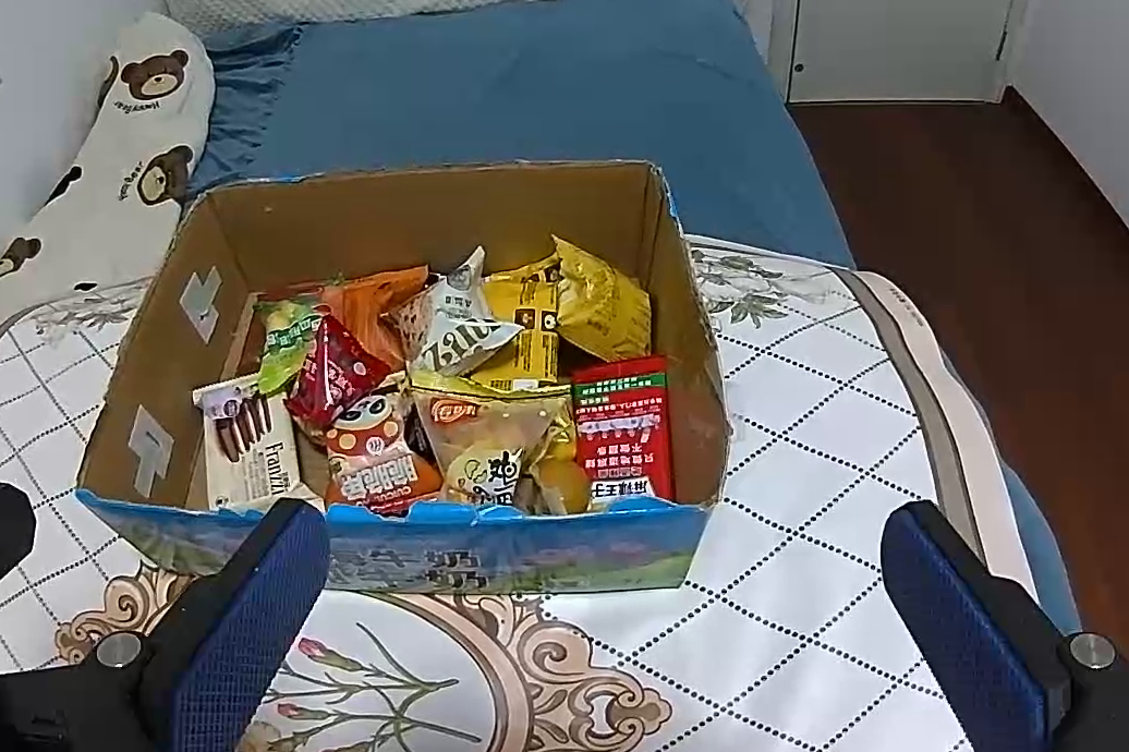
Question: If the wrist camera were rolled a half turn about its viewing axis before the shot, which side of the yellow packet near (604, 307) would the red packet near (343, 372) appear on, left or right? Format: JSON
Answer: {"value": "right"}

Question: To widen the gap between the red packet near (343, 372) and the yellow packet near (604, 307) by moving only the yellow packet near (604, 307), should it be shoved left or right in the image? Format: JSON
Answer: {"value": "right"}

